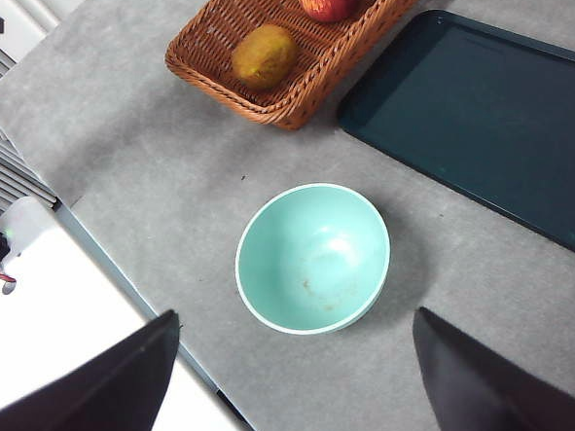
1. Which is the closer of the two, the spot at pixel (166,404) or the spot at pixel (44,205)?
The spot at pixel (166,404)
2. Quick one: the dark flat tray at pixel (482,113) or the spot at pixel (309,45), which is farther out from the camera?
The spot at pixel (309,45)
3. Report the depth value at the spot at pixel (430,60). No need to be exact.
0.43m
